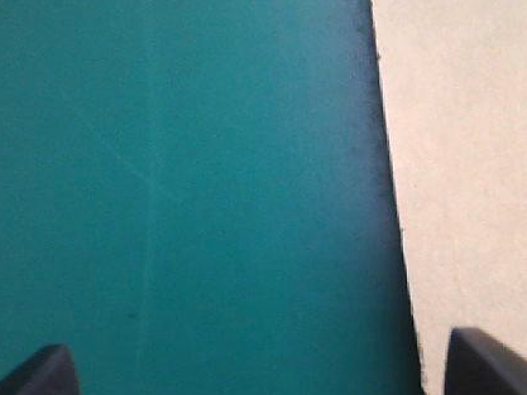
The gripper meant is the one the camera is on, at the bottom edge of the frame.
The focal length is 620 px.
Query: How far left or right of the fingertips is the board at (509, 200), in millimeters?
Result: right 109 mm
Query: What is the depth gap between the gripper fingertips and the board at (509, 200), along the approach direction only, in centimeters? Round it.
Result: 15 cm
